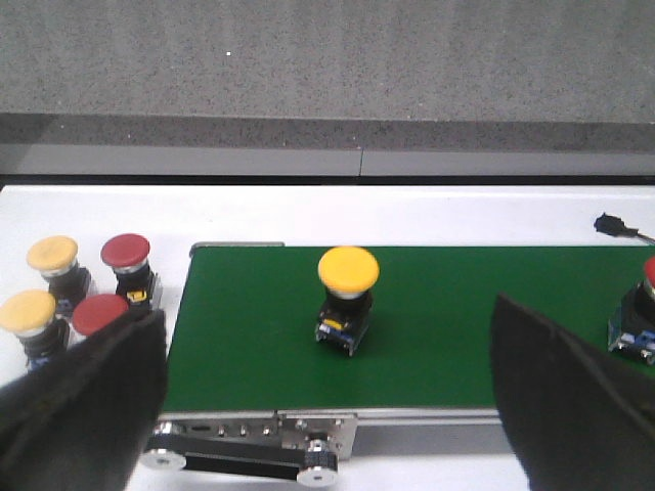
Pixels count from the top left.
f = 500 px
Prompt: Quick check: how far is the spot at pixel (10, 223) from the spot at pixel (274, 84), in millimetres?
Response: 321 mm

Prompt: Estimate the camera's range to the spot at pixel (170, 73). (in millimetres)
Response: 593 mm

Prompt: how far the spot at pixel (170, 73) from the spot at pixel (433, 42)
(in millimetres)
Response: 346 mm

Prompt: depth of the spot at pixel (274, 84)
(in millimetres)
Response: 583 mm

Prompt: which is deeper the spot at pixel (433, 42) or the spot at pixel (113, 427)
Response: The spot at pixel (433, 42)

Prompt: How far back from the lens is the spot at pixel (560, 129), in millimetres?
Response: 549 mm

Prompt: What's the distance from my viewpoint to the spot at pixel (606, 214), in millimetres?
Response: 560 mm

